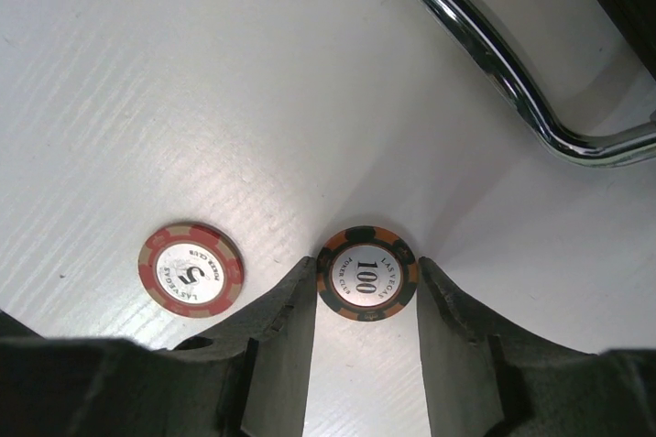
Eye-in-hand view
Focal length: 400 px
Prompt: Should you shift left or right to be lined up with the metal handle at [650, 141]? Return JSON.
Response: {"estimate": "right"}

